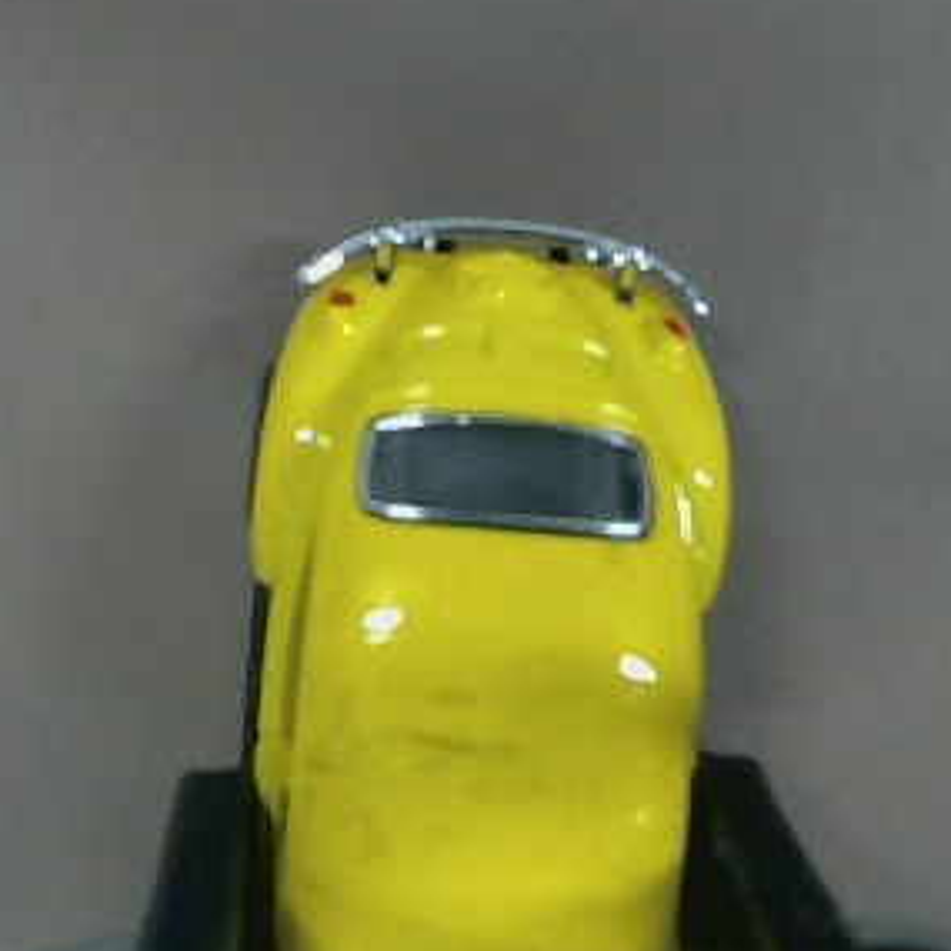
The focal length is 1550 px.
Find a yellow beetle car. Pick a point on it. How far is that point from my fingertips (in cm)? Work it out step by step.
Where the fingertips would meet: pixel (464, 855), depth ≈ 16.0 cm
Yellow beetle car: pixel (495, 445), depth ≈ 14.4 cm
Forward = object depth - fingertip depth = 14.4 - 16.0 = -1.6 cm
Right of the fingertips ≈ 0.2 cm
Down from the fingertips ≈ -4.4 cm
Total distance = √(forward² + right² + down²) = √((-1.6)² + 0.2² + (-4.4)²) = 4.7 cm
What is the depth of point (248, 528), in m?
0.172
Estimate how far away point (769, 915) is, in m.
0.125
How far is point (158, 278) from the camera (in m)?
0.172
